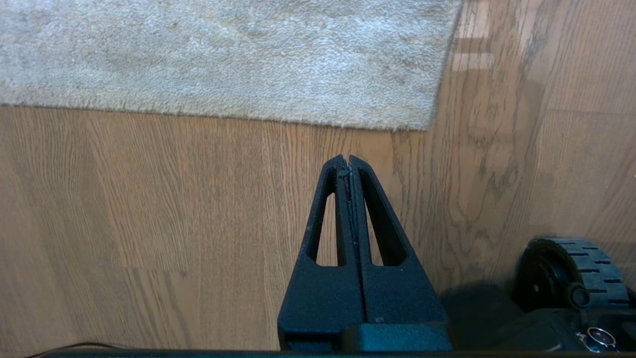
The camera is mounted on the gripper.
Work out how far the spot at (x=63, y=237) is from the camera's viewpoint. Answer in meters. A rough figure will do. Tell me briefly. Approximately 0.56 m.
Find the distance between the spot at (x=494, y=116) and the camera. Answer in meters. A rough figure will do. Tell me briefly. 0.43 m, roughly.
Distance of the spot at (x=494, y=116) relative to the spot at (x=605, y=293)? Answer in meters. A rough figure will do. Answer in a sentence. I'd say 0.26 m.
